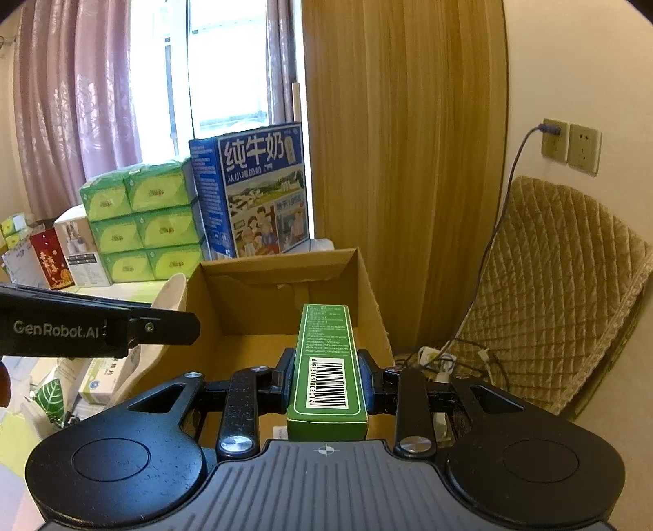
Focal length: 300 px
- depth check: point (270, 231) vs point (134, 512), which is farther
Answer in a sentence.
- Depth comparison of point (270, 231) and point (134, 512): the farther is point (270, 231).
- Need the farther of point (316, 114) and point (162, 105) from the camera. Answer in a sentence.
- Comparing how far point (316, 114) and point (162, 105) are from the camera, the farther is point (162, 105).
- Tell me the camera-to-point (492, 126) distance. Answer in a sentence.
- Relative to the camera, point (492, 126) sits at a depth of 0.609 m.
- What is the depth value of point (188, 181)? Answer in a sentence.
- In camera coordinates, point (188, 181) has a depth of 0.504 m.
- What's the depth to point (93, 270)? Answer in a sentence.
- The camera sees point (93, 270) at a depth of 0.571 m.
